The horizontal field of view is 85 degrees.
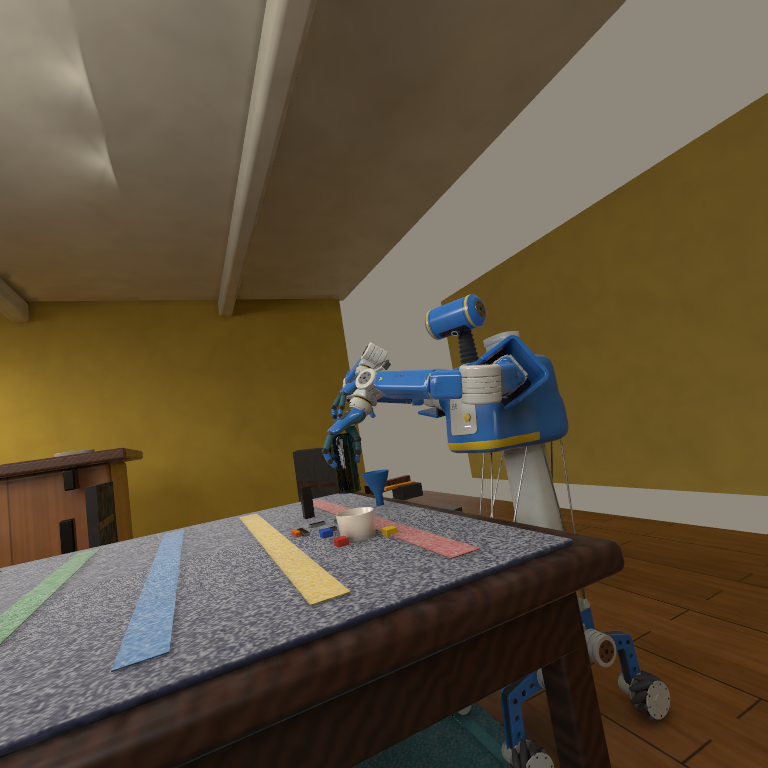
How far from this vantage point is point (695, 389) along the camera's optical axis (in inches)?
149.09

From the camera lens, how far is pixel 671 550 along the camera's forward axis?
259.6 cm

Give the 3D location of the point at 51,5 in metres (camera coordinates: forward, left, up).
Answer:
(1.788, 1.421, 1.618)

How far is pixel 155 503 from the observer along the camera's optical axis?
4792 millimetres

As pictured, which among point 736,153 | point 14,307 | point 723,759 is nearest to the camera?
point 723,759

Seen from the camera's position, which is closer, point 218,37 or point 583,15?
point 218,37

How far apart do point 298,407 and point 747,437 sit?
4709 millimetres

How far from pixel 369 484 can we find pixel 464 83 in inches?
98.64

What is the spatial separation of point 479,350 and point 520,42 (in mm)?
4419

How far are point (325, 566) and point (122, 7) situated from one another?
2477mm

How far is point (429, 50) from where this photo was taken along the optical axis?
2.296m

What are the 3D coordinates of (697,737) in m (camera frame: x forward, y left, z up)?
(1.209, -0.906, -1.022)

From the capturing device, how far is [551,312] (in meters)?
5.157

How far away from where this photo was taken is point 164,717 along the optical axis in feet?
1.541

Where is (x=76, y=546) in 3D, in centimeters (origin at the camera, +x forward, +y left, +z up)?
(257.7, 189.4, -100.1)

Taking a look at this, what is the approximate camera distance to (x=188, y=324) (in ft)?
17.235

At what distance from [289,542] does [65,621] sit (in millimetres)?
487

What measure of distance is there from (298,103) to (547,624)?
2869 mm

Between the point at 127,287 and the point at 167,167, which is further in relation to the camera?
the point at 127,287

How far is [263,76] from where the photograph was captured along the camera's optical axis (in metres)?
2.050

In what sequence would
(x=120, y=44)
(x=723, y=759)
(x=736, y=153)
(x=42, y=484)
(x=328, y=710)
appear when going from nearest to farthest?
1. (x=328, y=710)
2. (x=723, y=759)
3. (x=120, y=44)
4. (x=42, y=484)
5. (x=736, y=153)

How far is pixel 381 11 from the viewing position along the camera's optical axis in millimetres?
2040

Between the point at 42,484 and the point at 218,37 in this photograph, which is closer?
the point at 218,37
